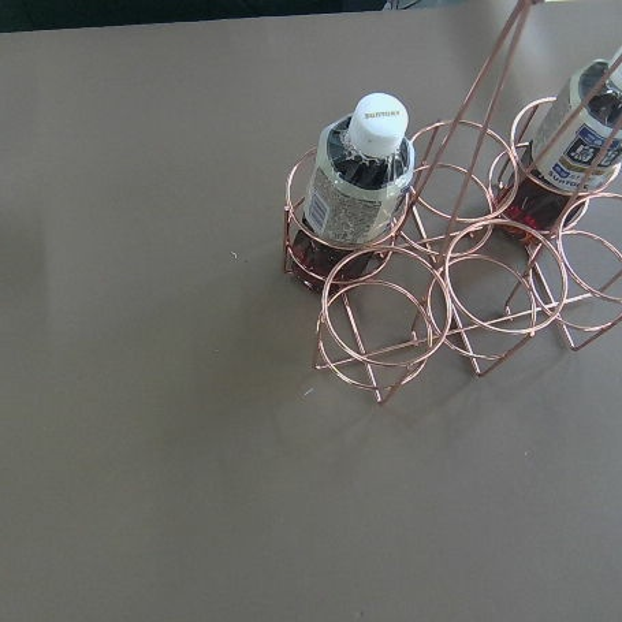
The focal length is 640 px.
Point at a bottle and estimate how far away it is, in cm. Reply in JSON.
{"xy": [364, 160], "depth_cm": 36.5}
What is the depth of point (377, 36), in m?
0.645
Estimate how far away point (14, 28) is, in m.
0.659
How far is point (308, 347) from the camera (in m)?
0.524
